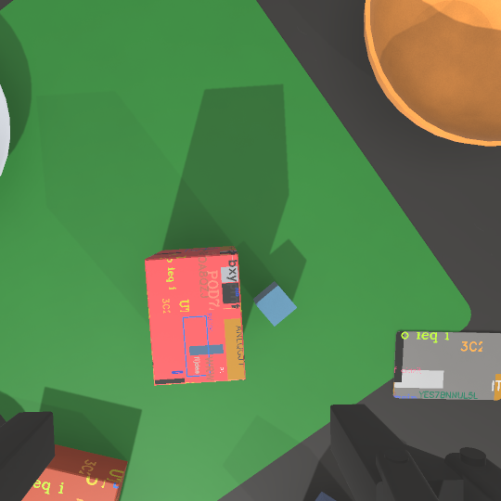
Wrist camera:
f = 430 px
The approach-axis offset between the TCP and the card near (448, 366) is 22 cm.
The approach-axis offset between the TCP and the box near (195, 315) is 14 cm.
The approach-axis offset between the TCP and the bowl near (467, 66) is 21 cm.
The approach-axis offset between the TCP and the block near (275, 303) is 20 cm.
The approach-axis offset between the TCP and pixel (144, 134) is 22 cm.
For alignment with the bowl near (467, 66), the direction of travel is right.
